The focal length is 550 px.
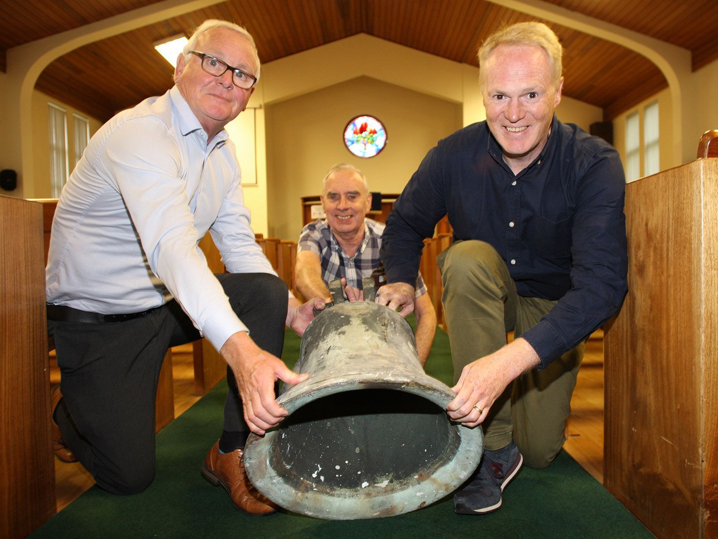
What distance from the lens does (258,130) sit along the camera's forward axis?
1066 centimetres

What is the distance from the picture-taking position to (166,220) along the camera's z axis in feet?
4.07

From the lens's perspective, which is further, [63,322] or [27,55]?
[27,55]

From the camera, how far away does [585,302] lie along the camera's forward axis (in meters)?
1.26

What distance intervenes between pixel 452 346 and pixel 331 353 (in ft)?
1.96

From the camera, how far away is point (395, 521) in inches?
56.0

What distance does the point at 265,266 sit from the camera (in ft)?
6.16

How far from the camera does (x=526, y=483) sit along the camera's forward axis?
1.66 m

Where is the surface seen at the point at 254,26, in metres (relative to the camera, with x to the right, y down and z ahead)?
(-1.69, -3.91, 8.87)

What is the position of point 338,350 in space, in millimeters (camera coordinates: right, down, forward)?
(-38, 150, 1018)

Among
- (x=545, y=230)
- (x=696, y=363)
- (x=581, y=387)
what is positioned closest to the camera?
(x=696, y=363)

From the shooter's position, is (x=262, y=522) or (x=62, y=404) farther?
(x=62, y=404)

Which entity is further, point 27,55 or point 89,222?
point 27,55

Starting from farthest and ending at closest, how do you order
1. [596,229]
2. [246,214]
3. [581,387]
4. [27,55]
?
[27,55]
[581,387]
[246,214]
[596,229]

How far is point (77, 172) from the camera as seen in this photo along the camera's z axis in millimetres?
1591

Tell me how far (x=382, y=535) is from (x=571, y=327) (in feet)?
2.25

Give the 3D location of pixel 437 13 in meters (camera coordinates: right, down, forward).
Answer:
(1.27, -4.16, 8.92)

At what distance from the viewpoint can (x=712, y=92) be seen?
304 inches

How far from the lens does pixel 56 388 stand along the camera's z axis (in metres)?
1.82

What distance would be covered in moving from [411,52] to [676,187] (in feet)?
34.4

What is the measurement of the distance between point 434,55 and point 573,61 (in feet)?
9.37

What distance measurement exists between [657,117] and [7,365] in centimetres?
1012

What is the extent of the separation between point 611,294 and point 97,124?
1054 centimetres
